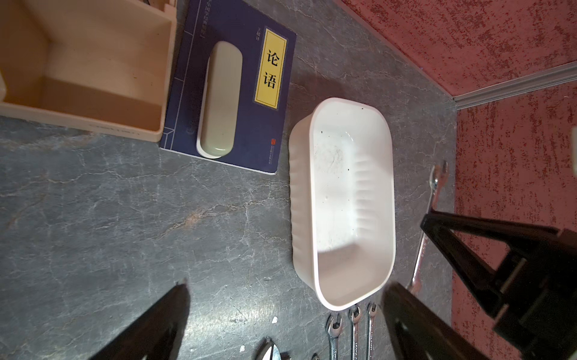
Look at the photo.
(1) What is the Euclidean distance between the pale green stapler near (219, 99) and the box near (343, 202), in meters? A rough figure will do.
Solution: I'd say 0.25 m.
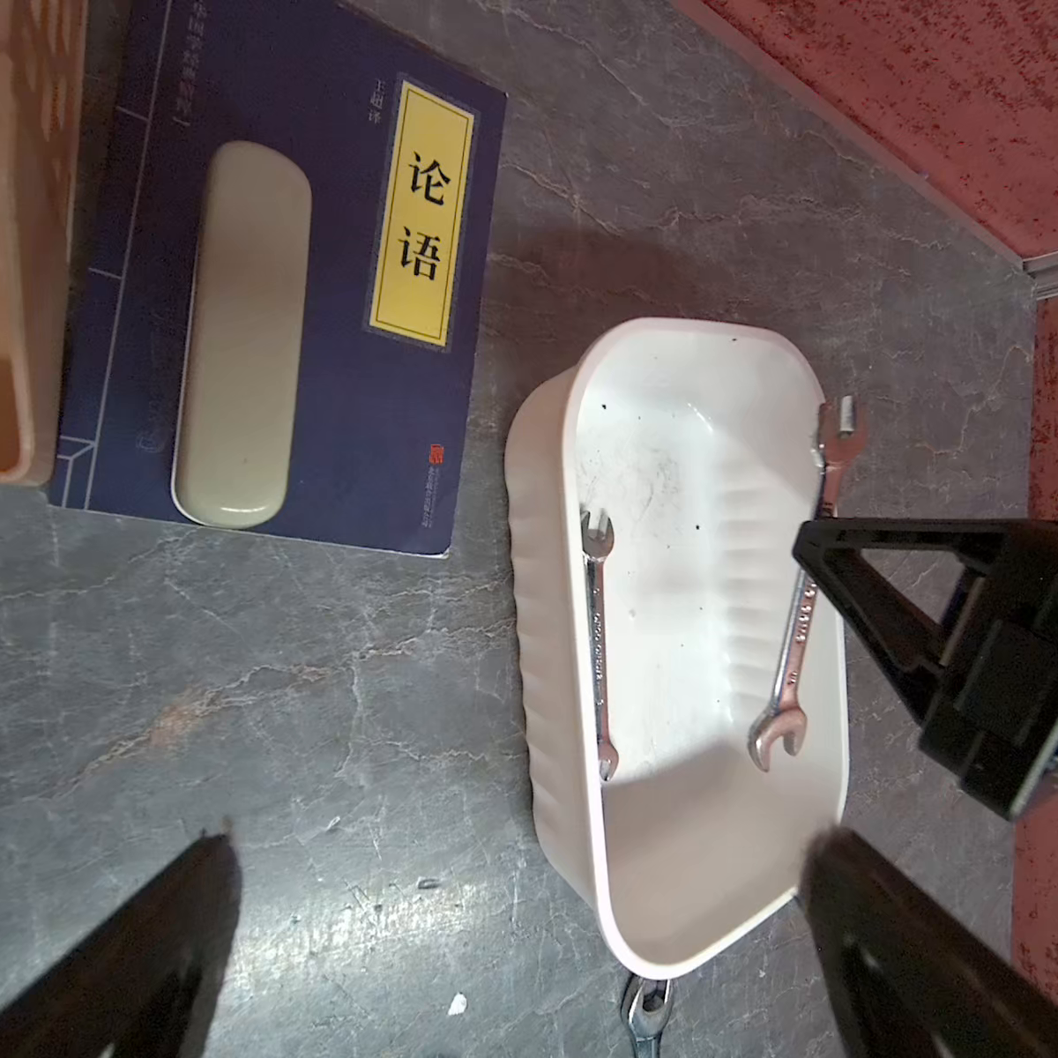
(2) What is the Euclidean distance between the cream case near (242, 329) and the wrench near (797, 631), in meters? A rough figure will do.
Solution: I'd say 0.25 m.
